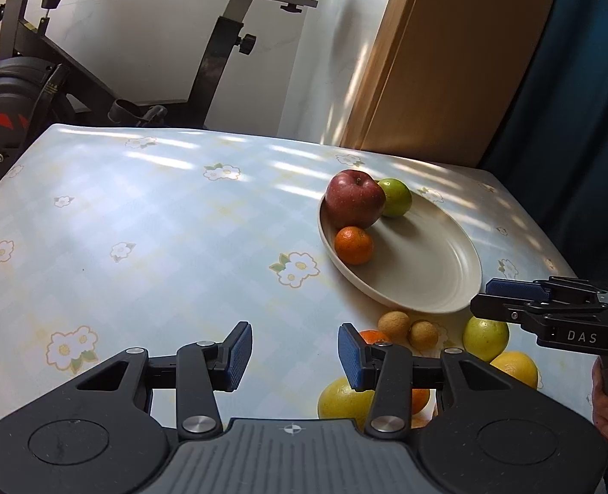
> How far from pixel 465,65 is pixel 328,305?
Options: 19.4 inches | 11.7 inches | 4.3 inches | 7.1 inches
19.4 inches
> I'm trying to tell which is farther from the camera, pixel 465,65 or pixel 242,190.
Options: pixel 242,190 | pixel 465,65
pixel 465,65
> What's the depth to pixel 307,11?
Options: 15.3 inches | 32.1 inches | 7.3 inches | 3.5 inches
32.1 inches
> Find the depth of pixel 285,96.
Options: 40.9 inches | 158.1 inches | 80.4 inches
40.9 inches
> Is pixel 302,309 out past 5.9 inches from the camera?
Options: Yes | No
Yes
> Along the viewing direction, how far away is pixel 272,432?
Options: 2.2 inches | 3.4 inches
2.2 inches
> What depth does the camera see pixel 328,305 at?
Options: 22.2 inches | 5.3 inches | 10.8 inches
10.8 inches
